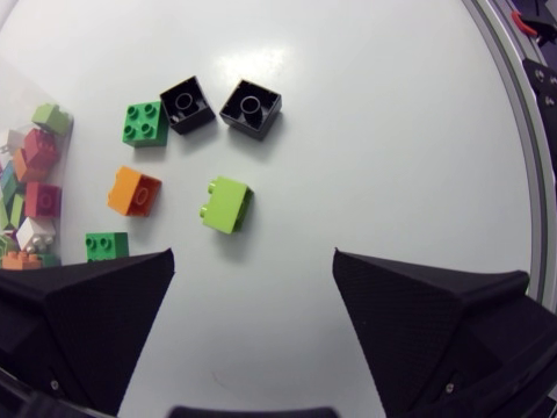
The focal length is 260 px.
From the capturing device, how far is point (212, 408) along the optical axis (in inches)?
6.90

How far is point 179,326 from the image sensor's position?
0.181m

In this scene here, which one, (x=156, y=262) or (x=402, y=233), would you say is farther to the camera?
(x=402, y=233)

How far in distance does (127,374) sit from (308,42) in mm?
244

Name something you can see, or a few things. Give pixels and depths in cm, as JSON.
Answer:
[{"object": "counter", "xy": [380, 138], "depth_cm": 18.4}, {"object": "small green brick", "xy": [106, 245], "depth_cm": 16.6}]

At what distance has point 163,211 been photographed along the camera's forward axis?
0.610 ft

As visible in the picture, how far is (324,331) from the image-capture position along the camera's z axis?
0.177 m

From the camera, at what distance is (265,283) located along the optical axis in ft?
0.593

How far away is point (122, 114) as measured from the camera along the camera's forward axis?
19.2 centimetres

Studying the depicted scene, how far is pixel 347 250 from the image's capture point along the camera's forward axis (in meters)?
0.180

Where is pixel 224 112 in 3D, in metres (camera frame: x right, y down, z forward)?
(-0.037, -0.067, 0.170)

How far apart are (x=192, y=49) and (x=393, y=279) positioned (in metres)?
0.231

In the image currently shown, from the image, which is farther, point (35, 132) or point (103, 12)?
point (103, 12)

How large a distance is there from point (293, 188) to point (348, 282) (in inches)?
3.85

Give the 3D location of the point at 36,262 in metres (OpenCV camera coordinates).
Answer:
(-0.206, 0.053, 0.152)

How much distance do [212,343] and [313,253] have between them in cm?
10.3

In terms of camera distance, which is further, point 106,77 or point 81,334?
point 106,77

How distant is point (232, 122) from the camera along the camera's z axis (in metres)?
0.171
